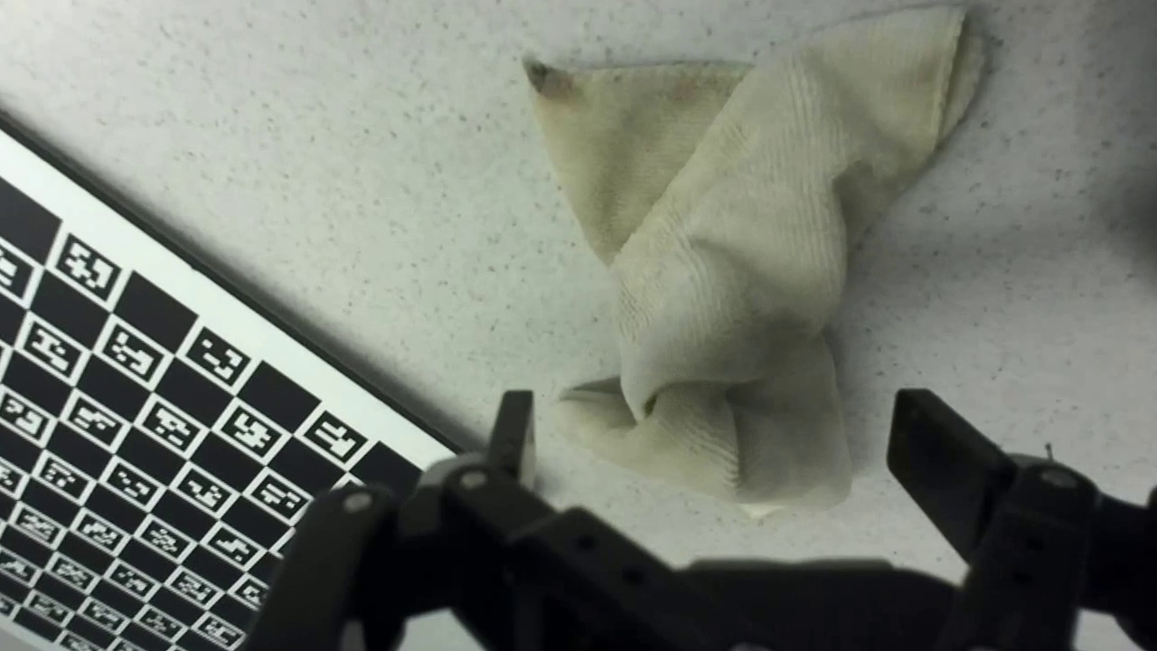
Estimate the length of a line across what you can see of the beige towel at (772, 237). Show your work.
Real size ~ 14.4 cm
Edges: (755, 64), (800, 508)
Apparent size = sqrt((800 - 755)**2 + (508 - 64)**2) = 446 px
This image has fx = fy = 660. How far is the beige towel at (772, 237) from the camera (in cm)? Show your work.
Distance from the camera = focal length * real size / apparent size = 660 * 14.4 / 446 = 21.3 cm
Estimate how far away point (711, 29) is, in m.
0.20
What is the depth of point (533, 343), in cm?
27.9
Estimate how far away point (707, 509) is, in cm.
32.4
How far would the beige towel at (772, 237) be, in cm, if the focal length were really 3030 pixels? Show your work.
Distance from the camera = focal length * real size / apparent size = 3030 * 14.4 / 446 = 97.8 cm
